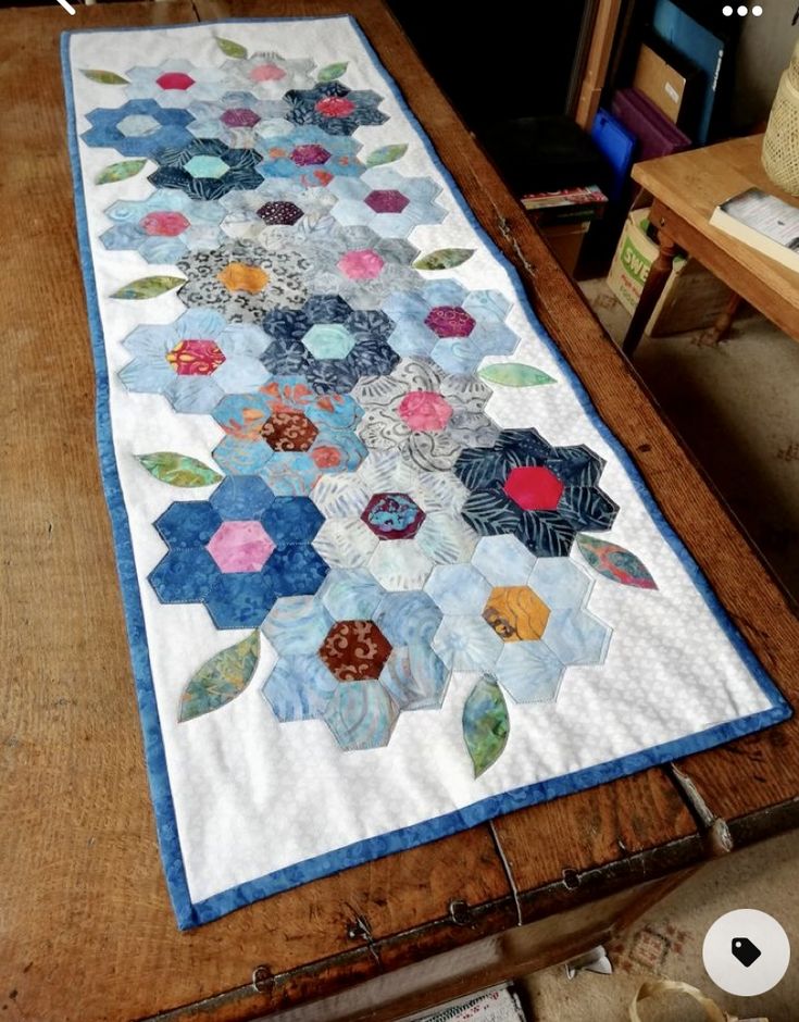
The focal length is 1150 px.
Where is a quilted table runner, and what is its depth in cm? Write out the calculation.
Pixel: (350, 481)
Endpoints: (174, 30), (487, 813)
Span in the image = sqrt((487 - 174)**2 + (813 - 30)**2) = 843 px
True span ~ 97.8 cm
Distance from the camera = focal length * true span / span in the image = 1150 * 97.8 / 843 = 133.4 cm
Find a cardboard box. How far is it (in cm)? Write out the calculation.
Pixel: (678, 291)
Endpoints: (618, 245), (712, 323)
Span in the image = sqrt((712 - 618)**2 + (323 - 245)**2) = 122 px
True span ~ 26.4 cm
Distance from the camera = focal length * true span / span in the image = 1150 * 26.4 / 122 = 248.9 cm
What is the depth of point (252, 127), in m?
1.824
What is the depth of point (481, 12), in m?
2.526
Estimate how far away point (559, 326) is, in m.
1.553
